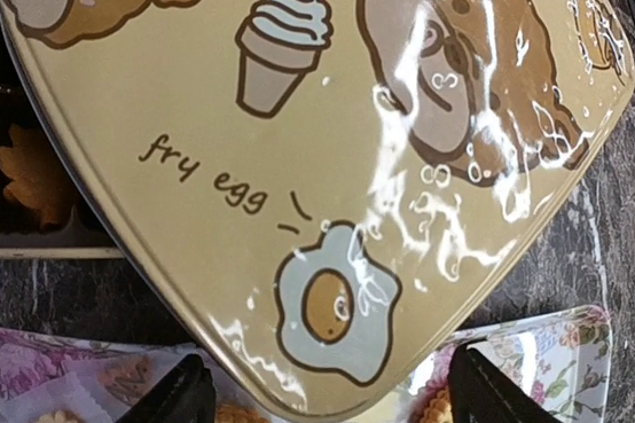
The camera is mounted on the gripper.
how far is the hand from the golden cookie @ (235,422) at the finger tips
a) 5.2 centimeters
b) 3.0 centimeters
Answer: a)
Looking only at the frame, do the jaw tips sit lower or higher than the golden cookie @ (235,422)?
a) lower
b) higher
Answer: b)
